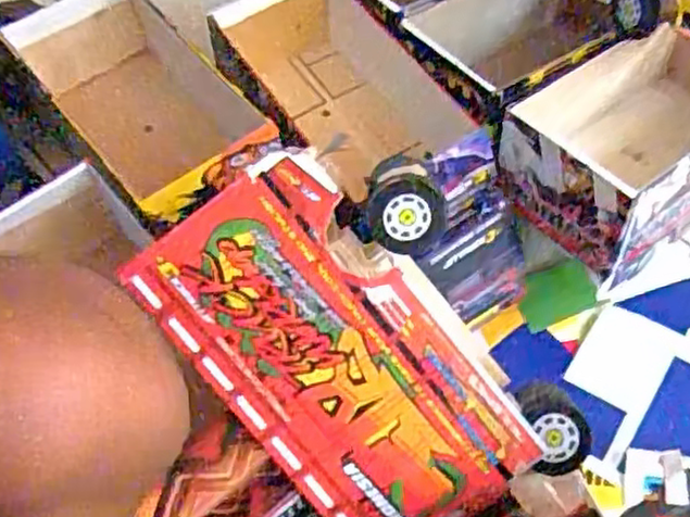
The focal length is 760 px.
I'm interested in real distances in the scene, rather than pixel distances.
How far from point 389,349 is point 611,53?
33.7 cm

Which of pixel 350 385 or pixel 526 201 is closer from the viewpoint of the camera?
pixel 350 385

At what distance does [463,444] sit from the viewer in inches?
18.73

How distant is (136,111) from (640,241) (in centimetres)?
49.5

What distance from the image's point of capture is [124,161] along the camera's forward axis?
0.779 meters

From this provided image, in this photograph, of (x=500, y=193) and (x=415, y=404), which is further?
(x=500, y=193)

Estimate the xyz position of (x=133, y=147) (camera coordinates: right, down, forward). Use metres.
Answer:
(-0.209, -0.111, 0.769)

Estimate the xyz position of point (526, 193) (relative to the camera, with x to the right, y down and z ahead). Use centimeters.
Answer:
(14.7, -5.2, 60.6)

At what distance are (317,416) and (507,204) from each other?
0.818ft

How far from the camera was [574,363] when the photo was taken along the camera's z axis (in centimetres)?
66.6

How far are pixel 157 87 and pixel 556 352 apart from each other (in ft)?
1.516

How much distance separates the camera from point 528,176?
598 millimetres

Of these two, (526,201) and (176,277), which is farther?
(526,201)

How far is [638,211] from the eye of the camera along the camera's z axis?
544 mm

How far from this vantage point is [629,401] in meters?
0.637

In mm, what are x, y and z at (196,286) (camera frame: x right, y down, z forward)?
(-88, 16, 464)

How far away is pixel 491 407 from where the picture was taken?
47.1cm

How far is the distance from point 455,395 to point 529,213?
7.99 inches

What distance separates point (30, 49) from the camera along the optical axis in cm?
75.5

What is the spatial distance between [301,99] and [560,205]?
309mm

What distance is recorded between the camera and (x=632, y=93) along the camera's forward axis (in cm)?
69.5
